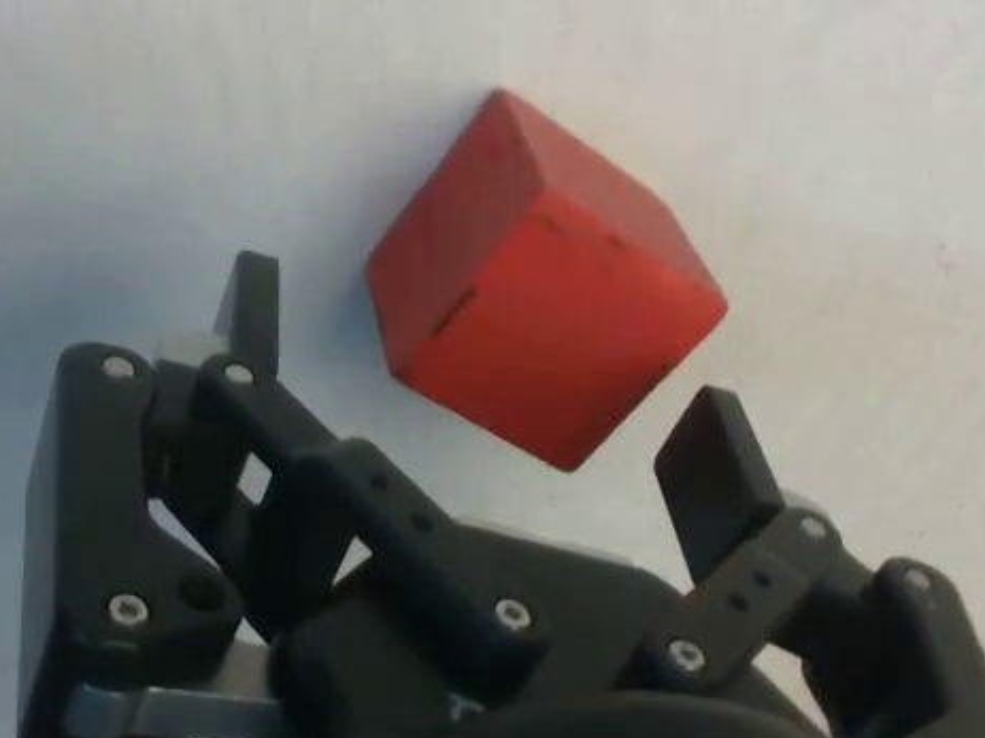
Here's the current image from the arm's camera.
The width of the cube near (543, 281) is 6.7 cm.
